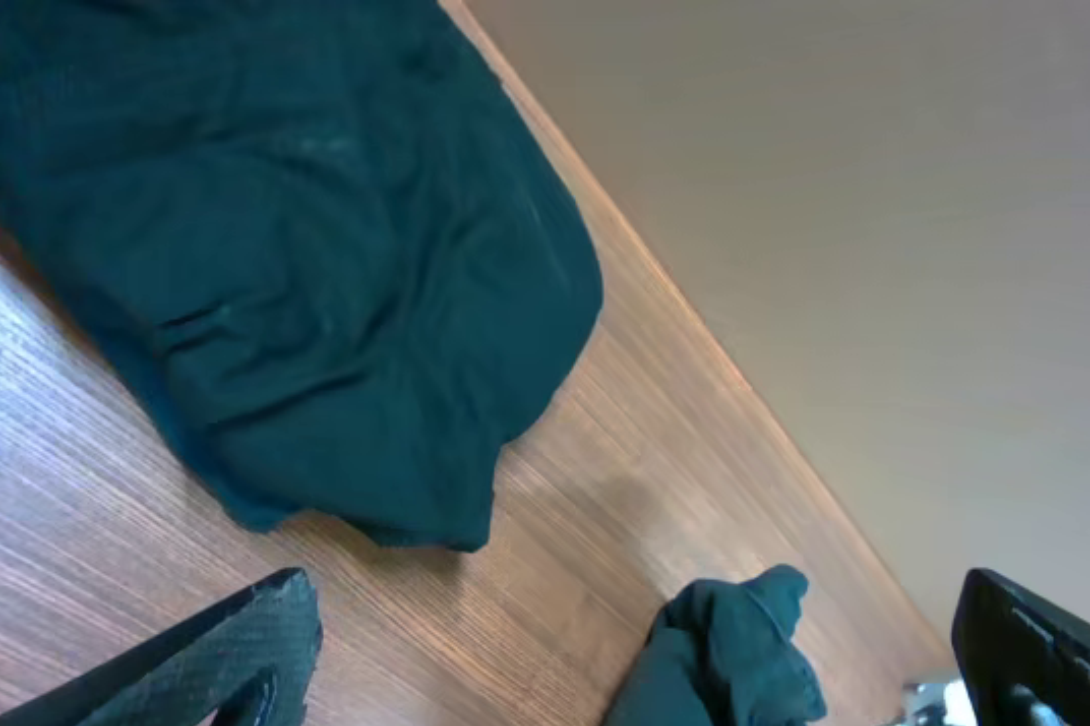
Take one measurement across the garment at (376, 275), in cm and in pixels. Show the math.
Actual size ~ 30.4 cm
Edges: (45, 275), (598, 275)
Apparent size = 598 - 45 = 553 px
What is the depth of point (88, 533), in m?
0.312
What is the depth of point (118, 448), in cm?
32.6
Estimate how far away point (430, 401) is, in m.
0.346
